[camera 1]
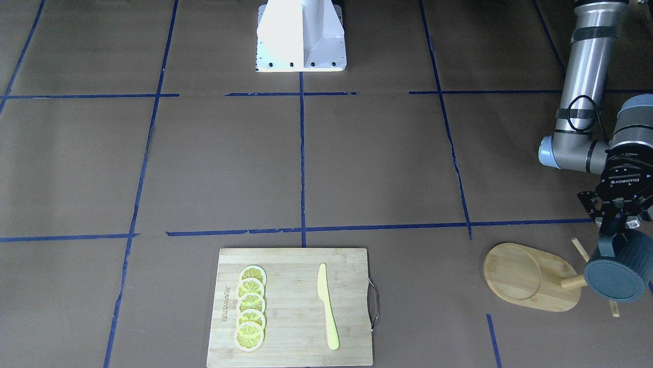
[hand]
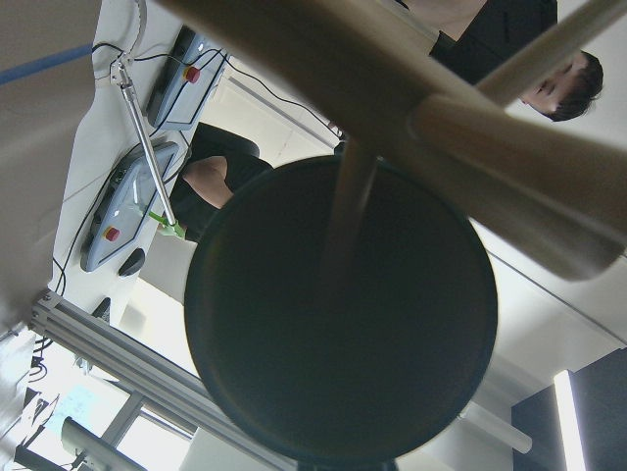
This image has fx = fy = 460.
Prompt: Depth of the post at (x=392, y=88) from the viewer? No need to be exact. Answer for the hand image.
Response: Depth: 11 cm.

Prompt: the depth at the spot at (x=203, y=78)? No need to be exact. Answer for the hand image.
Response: Depth: 95 cm.

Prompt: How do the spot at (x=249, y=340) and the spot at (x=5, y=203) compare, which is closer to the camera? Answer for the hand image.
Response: The spot at (x=249, y=340), it seems.

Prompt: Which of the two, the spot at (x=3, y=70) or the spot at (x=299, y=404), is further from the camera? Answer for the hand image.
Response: Farther: the spot at (x=3, y=70)

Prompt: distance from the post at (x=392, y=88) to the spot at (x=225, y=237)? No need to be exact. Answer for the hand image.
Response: Straight line: 6 cm.

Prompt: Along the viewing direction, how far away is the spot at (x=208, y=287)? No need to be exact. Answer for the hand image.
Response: The depth is 13 cm.

